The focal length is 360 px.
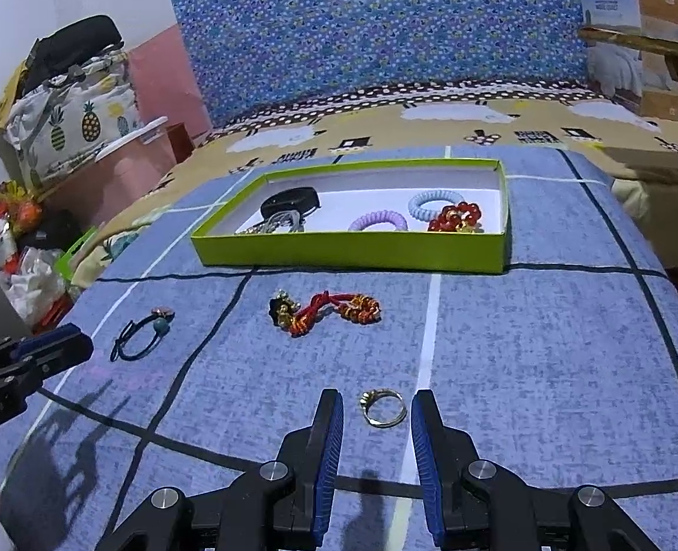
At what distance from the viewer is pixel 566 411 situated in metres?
0.14

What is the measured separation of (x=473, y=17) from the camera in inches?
42.45

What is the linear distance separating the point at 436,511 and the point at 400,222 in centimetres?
26.1

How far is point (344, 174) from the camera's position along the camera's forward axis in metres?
0.40

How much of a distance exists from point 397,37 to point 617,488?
4.967ft

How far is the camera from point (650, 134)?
64.7cm

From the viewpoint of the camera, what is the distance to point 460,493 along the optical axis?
65 mm

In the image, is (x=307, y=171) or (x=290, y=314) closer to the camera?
(x=290, y=314)

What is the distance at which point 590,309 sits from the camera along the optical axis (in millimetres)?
189

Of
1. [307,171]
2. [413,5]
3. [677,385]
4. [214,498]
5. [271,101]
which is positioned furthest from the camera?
[271,101]

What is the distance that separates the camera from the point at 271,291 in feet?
0.91

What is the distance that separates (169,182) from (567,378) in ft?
3.46

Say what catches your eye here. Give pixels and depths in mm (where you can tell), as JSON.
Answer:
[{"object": "small gold ring", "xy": [384, 408]}, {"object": "blue cloth", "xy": [554, 357], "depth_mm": 170}, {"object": "green tray", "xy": [354, 257], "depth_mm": 272}, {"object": "teal bead", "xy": [162, 327], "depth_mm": 270}]

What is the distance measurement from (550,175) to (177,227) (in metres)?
0.47

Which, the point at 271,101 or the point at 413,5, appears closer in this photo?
the point at 413,5

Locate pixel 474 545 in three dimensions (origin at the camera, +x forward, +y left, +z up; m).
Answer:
(0.056, -0.027, -0.056)

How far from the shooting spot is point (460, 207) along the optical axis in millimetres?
290

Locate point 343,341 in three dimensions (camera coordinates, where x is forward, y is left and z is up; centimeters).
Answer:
(22.0, -0.2, -4.1)
